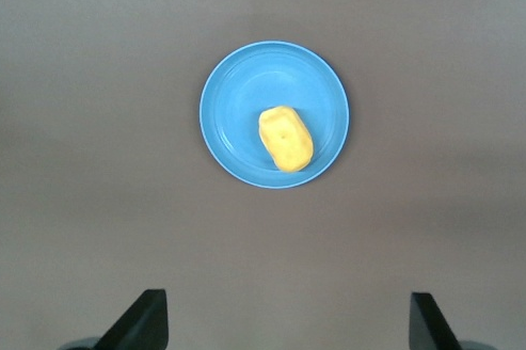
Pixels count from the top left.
### Suppose a gap were cut just big enough for the yellow potato to drop through. Could the blue plate at 266,75 be dropped through it?
no

### Would the yellow potato take up more room on the table than the blue plate at 266,75?
no

